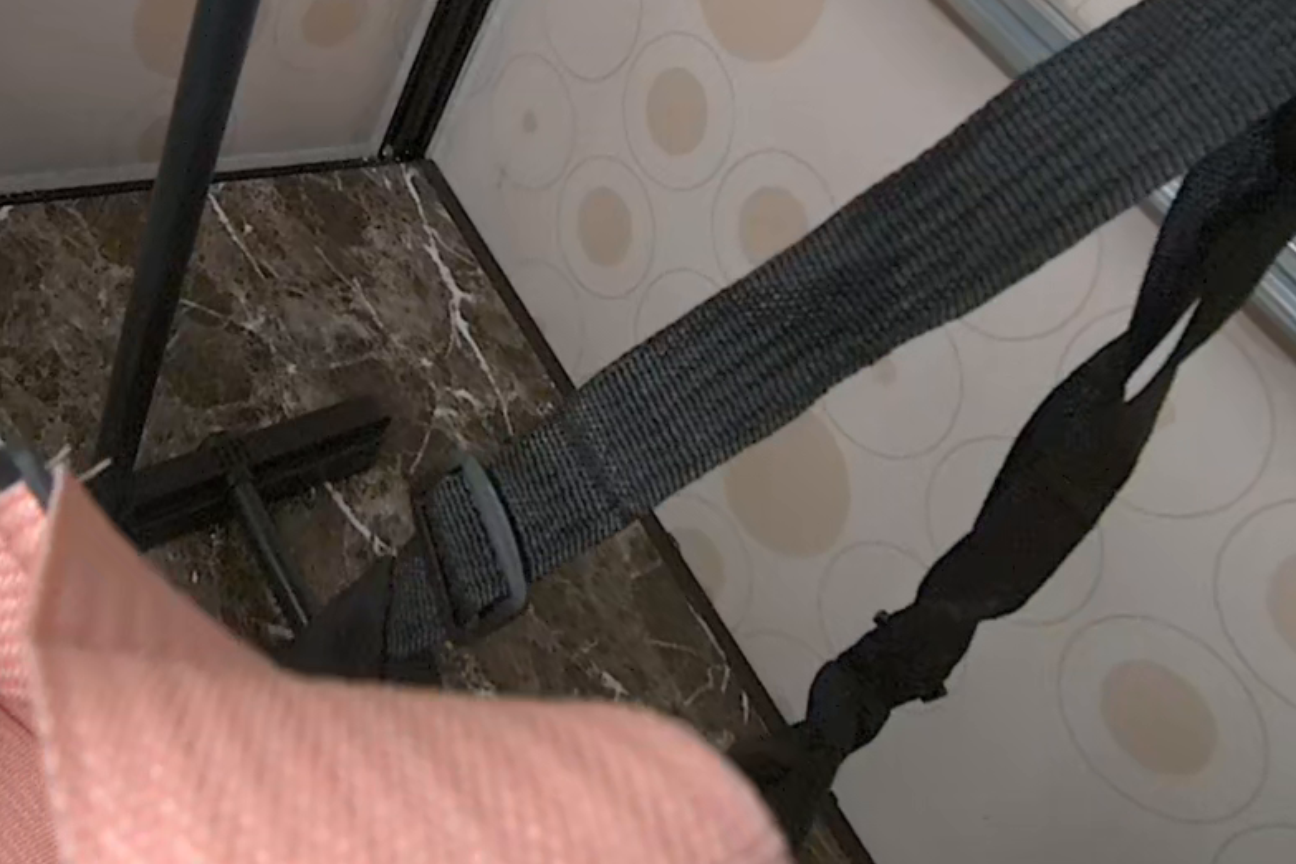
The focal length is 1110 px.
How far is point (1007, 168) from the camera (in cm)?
17.1
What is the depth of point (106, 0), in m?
0.762
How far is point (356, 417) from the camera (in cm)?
74.4
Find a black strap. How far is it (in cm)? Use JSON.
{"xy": [1275, 10], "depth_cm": 15.6}
